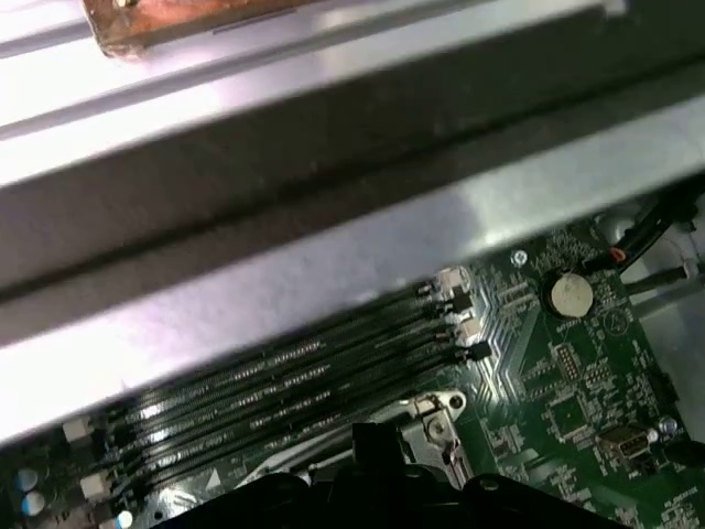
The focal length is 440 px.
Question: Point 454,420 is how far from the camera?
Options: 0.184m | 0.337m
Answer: 0.184m

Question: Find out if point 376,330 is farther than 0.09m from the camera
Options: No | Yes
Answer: Yes

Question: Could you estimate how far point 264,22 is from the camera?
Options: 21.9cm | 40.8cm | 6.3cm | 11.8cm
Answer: 21.9cm

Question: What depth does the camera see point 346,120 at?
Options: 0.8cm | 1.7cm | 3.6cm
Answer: 3.6cm

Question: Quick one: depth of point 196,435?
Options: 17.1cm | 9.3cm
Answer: 17.1cm

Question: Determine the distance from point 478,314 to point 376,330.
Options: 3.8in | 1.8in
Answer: 1.8in

